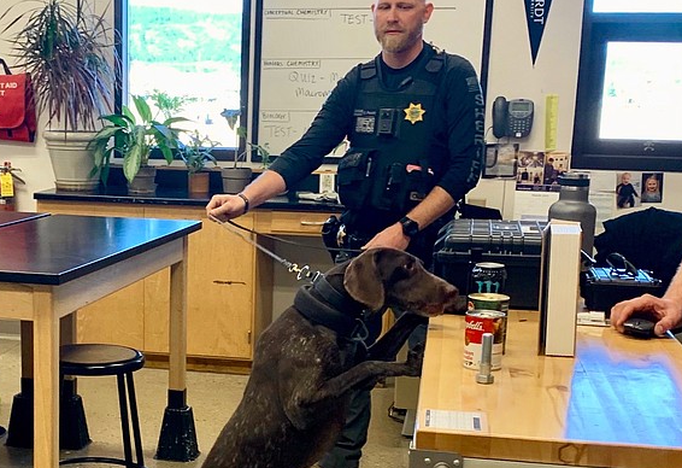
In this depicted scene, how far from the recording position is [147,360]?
17.0 ft

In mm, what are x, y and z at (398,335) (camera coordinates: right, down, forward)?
(120, 217, 2222)

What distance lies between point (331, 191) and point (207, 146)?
84 centimetres

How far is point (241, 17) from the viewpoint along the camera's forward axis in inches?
216

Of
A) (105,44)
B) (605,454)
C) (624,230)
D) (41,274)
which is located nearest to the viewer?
(605,454)

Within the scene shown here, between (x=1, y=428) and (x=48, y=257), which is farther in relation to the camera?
(x=1, y=428)

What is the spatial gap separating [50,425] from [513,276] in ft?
3.98

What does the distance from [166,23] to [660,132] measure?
257 cm

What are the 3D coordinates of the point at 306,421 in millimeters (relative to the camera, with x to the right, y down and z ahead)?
(-69, 376, 2070)

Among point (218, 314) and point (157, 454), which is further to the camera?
point (218, 314)

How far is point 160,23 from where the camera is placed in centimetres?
559

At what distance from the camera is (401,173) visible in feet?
11.5

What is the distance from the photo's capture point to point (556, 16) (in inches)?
206

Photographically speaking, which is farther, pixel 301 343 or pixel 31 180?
pixel 31 180

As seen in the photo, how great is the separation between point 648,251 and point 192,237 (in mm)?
2100

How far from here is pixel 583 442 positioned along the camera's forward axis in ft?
4.76

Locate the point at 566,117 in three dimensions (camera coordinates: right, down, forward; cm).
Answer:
(109, -56, 527)

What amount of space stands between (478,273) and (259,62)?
11.4ft

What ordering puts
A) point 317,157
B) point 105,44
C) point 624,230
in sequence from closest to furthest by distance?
point 317,157 → point 624,230 → point 105,44

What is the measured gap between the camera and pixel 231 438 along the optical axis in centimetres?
211

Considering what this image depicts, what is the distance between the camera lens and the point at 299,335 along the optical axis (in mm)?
2124

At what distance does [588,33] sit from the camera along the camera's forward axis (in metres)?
5.22

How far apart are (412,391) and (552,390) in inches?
105
